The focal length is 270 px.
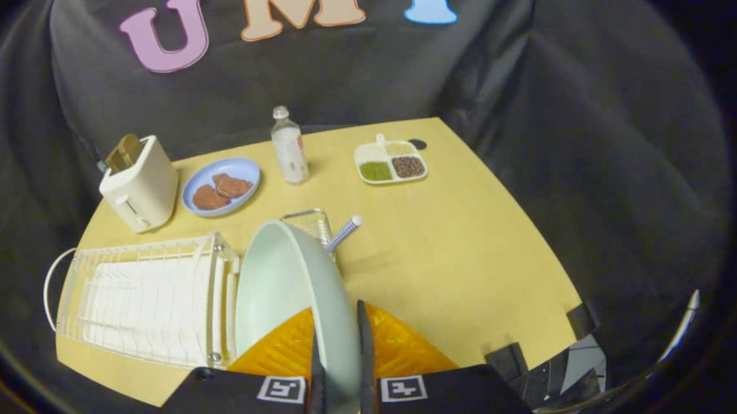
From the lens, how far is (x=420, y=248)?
462 millimetres

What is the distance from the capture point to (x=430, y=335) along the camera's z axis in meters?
0.35

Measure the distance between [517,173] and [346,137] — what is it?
2.325 feet

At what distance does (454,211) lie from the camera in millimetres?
521

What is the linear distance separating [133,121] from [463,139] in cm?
121.7

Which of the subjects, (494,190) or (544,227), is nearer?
(494,190)

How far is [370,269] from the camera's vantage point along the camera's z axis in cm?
43.6

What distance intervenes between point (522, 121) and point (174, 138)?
1.29m

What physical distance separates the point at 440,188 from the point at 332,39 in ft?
1.90

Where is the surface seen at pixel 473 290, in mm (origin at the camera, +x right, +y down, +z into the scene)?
(175, 157, 397)

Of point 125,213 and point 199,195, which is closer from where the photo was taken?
point 125,213

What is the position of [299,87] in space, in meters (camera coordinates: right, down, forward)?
(-0.211, -0.430, 0.745)

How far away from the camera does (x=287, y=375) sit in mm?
71

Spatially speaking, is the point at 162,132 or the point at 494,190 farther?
the point at 162,132

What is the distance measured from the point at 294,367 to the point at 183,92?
0.93 m

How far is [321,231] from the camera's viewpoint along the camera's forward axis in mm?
424

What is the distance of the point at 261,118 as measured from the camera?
80.0cm

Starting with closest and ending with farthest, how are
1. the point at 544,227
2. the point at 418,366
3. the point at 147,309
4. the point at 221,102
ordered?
the point at 418,366 < the point at 147,309 < the point at 221,102 < the point at 544,227

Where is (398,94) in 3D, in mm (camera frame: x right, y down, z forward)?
(103, -418, 798)

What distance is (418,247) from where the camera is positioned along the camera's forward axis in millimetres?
464

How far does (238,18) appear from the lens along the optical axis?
50.1cm

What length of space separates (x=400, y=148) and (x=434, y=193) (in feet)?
0.57

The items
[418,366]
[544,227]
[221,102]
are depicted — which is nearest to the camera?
[418,366]
